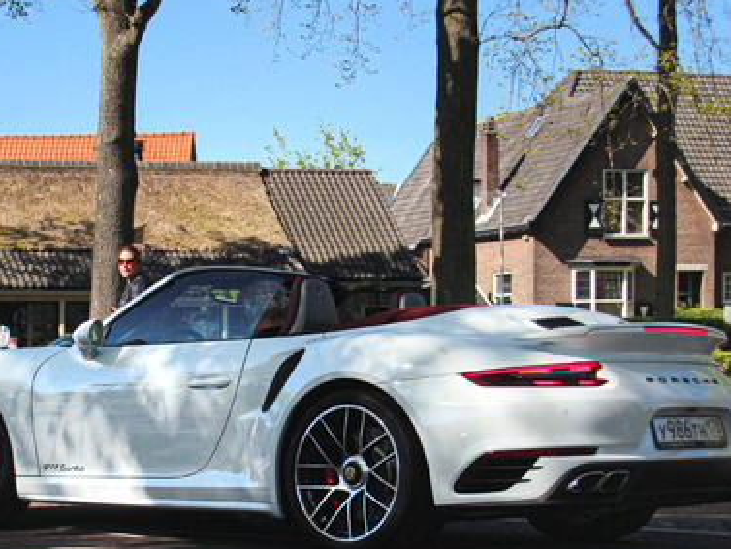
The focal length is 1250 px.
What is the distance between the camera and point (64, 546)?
6233 mm

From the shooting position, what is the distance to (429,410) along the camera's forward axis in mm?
5531

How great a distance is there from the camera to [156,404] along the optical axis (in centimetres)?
641

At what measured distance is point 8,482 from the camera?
686 cm

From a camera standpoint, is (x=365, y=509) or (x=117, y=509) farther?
(x=117, y=509)

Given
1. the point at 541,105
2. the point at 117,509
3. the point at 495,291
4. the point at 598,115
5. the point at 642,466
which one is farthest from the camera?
the point at 495,291

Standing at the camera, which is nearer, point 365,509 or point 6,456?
point 365,509

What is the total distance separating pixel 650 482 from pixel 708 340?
955mm

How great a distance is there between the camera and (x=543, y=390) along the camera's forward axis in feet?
17.8

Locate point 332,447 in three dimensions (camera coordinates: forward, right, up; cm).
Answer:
(586, -16, -81)

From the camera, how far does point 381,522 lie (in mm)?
5674

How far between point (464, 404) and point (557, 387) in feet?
1.34

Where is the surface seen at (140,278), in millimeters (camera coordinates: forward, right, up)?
(10294, -1872, -32)

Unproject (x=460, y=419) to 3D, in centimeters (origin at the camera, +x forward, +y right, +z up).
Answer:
(545, 41, -64)

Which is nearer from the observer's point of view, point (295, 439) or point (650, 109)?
point (295, 439)

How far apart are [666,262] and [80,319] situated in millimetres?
23320

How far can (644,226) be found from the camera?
42957mm

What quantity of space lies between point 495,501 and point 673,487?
834mm

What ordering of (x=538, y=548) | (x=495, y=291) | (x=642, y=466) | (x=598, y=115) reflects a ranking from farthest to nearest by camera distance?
(x=495, y=291) → (x=598, y=115) → (x=538, y=548) → (x=642, y=466)

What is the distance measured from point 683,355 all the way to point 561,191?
37130mm

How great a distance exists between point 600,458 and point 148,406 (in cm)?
239

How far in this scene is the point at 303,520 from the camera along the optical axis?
19.5ft

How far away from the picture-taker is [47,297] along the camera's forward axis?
36.7 meters
